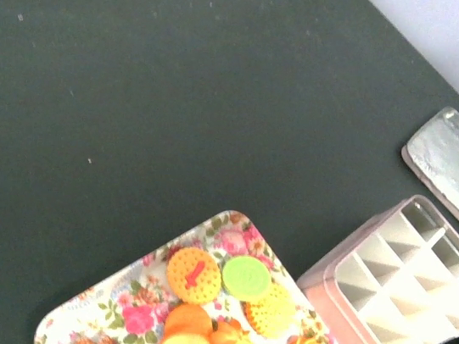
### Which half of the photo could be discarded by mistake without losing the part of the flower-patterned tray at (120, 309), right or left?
Right

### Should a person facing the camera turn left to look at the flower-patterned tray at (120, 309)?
No

